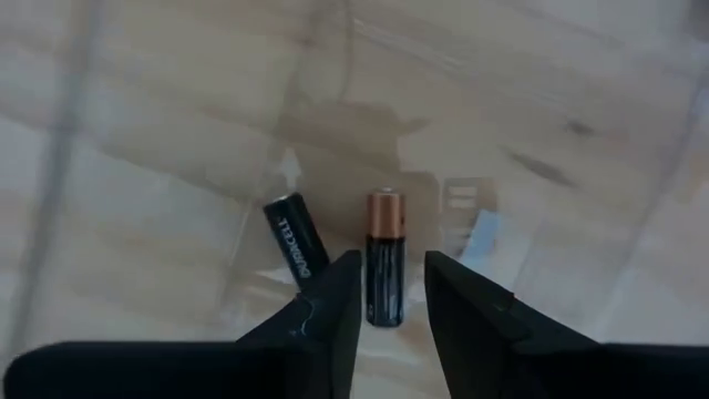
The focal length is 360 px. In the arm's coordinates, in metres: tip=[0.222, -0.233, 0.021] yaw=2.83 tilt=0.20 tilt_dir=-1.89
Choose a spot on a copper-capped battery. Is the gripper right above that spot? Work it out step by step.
Copper-capped battery: at (384, 200)
Spot straight below the gripper: (388, 250)
Error right in the image ≈ -0.001 m
Error up in the image ≈ 0.016 m
Image right, in the arm's axes = (cos(yaw), sin(yaw)) = (cos(2.83), sin(2.83)) = (-0.952, 0.307)
Image up, in the arm's axes = (-sin(yaw), cos(yaw)) = (-0.307, -0.952)
Move = error right * image right + error up * image up = -0.001 * (-0.952, 0.307) + 0.016 * (-0.307, -0.952) = (-0.004, -0.016) m
New position = tip + move = (0.222, -0.233) + (-0.004, -0.016) = (0.218, -0.249) m
Distance to move = sqrt((-0.004)^2 + (-0.016)^2) = 0.016 m
Lined up (within 0.02 m)? 0.016 < 0.02, so yes
